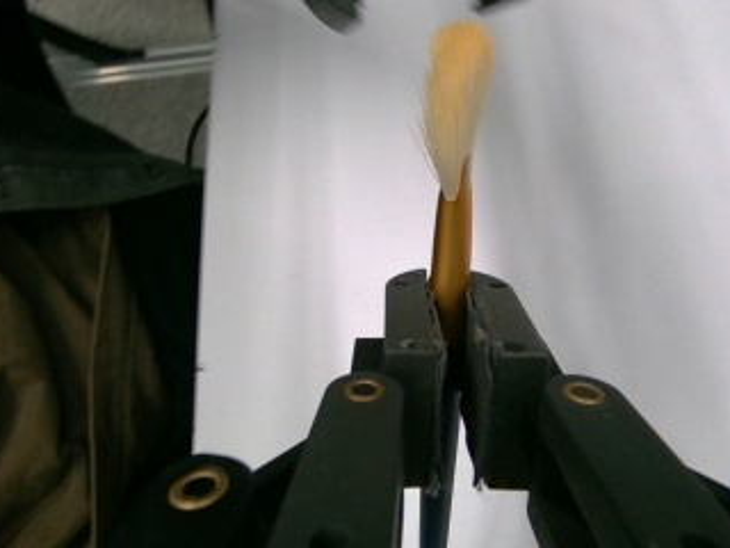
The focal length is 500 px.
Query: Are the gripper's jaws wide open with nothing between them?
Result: No, they're closed on something.
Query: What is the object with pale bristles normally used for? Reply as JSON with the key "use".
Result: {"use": "painting or brush writing"}
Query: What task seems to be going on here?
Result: A gripper is holding a brush over a white surface, perhaps to paint or write with it or to move it.
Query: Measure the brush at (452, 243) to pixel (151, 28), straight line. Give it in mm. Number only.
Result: 1365
